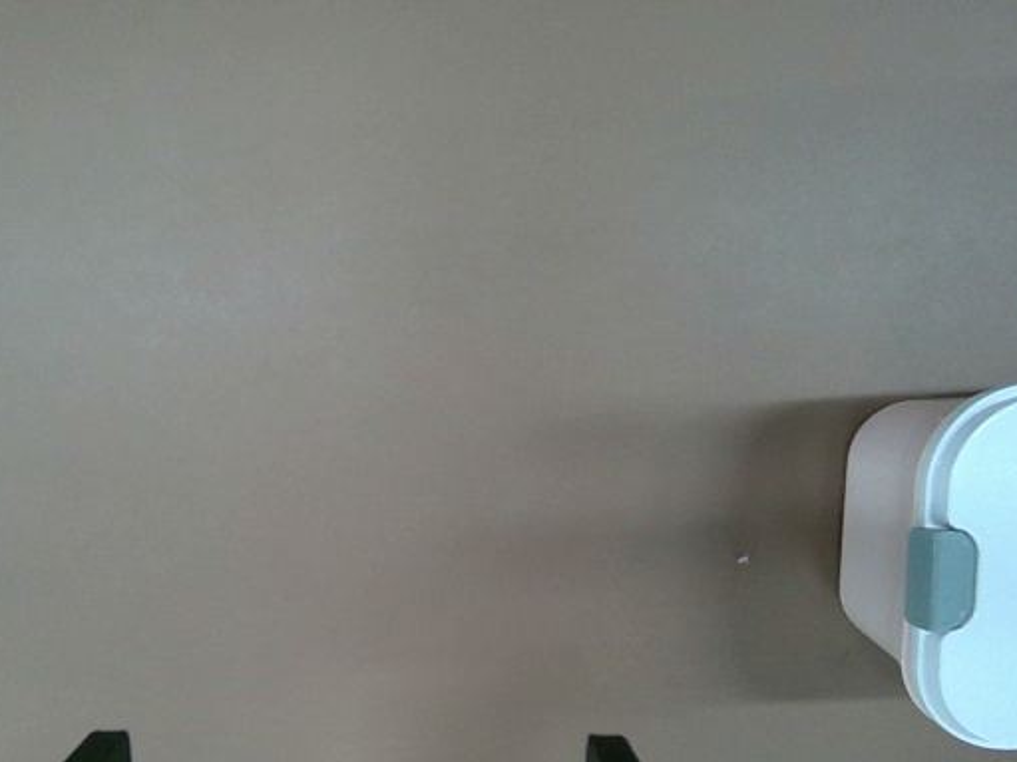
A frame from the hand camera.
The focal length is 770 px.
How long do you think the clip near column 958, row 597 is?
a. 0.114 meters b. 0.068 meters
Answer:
b. 0.068 meters
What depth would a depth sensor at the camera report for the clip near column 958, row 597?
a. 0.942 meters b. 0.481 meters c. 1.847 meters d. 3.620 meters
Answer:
b. 0.481 meters
